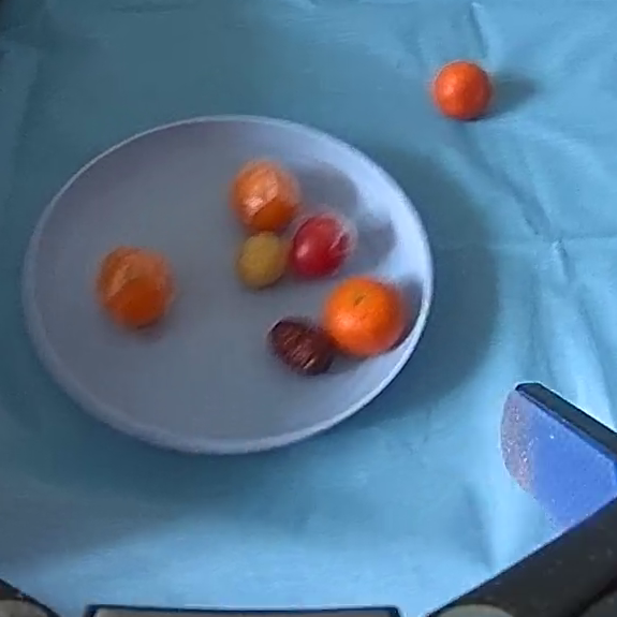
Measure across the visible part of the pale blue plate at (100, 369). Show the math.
Physical size ≈ 20.1 cm
Opposite edges: (21, 285), (432, 285)
Apparent size = 432 − 21 = 411 px
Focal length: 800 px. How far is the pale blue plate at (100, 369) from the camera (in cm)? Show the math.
Distance from the camera = focal length × physical size ÷ apparent size = 800 × 20.1 ÷ 411 = 39.1 cm
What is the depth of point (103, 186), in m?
0.43
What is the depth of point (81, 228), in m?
0.41
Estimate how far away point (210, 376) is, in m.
0.37
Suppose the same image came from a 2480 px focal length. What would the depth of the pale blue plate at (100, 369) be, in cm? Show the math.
Distance from the camera = focal length × physical size ÷ apparent size = 2480 × 20.1 ÷ 411 = 121.3 cm
